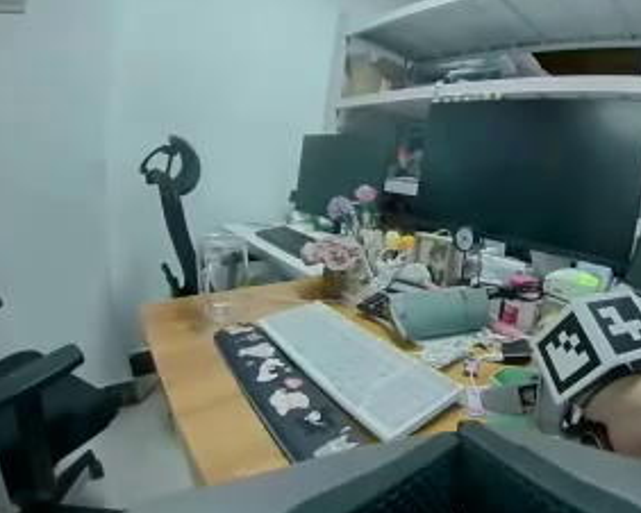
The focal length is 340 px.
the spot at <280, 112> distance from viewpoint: 1.82 meters
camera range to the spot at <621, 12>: 0.79 meters
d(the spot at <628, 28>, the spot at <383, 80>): 1.24 meters
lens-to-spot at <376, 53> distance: 1.87 meters
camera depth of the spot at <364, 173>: 1.27 meters
